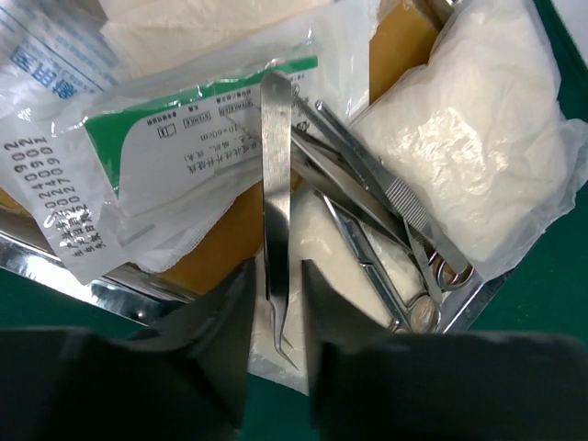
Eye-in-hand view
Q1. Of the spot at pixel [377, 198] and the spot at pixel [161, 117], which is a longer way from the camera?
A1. spot at pixel [377, 198]

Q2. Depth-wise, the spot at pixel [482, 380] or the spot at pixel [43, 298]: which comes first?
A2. spot at pixel [482, 380]

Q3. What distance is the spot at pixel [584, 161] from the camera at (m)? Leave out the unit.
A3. 0.174

